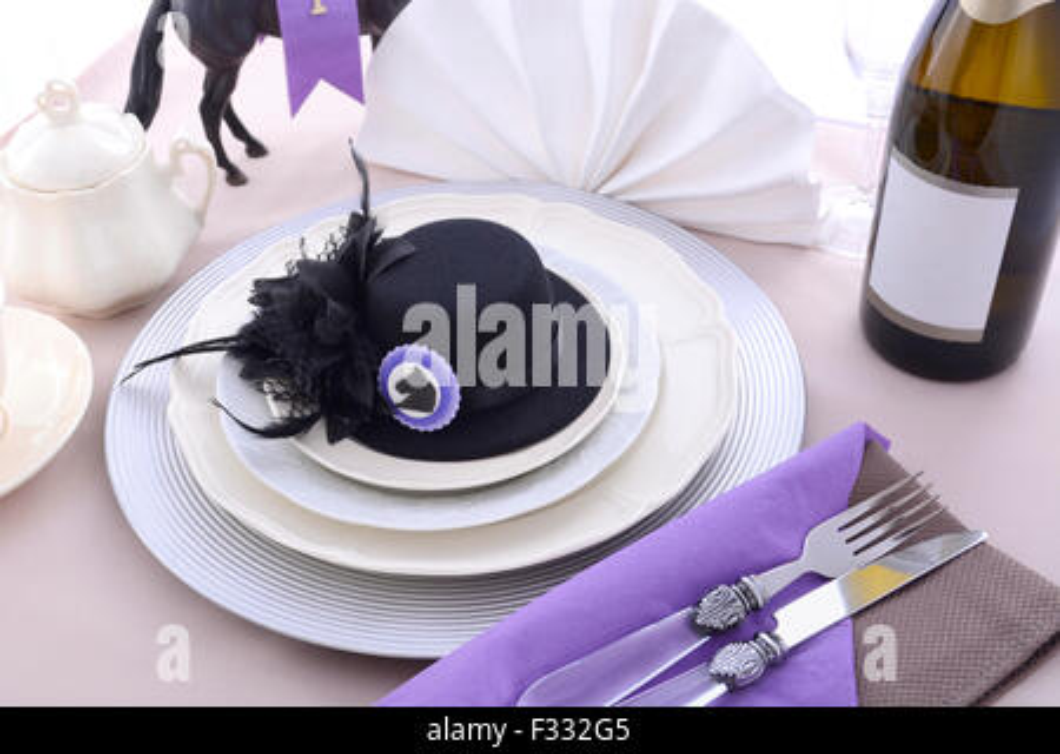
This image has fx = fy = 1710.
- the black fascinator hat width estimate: 13.9 centimeters
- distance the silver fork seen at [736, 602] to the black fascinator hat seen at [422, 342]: 18.3 centimeters
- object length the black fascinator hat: 20.9 centimeters
